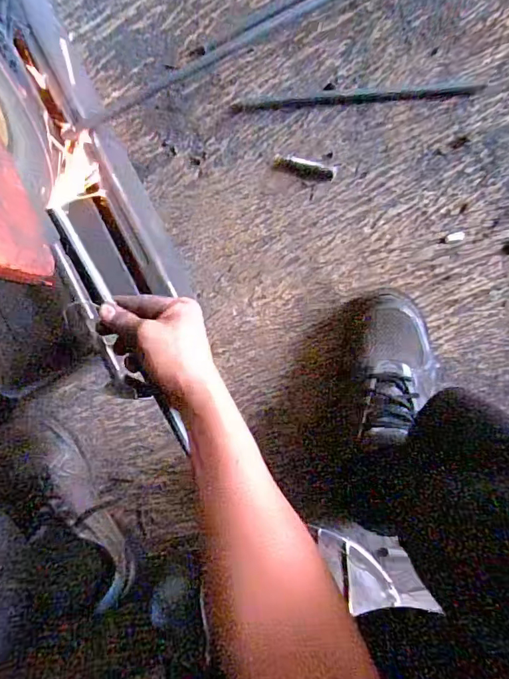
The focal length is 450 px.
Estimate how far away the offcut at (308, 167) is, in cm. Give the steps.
Opposite edges: (272, 161), (335, 176)
Actual span ≈ 7.7 cm
Apparent span = √((335 - 272)² + (176 - 161)²) = 65 px
Depth = focal length × actual span / apparent span = 450 × 7.7 / 65 = 53.3 cm
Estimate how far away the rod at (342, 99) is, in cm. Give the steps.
Opposite edges: (230, 106), (485, 88)
Actual span ≈ 30.2 cm
Apparent span = √((485 - 230)² + (106 - 88)²) = 256 px
Depth = focal length × actual span / apparent span = 450 × 30.2 / 256 = 53.1 cm
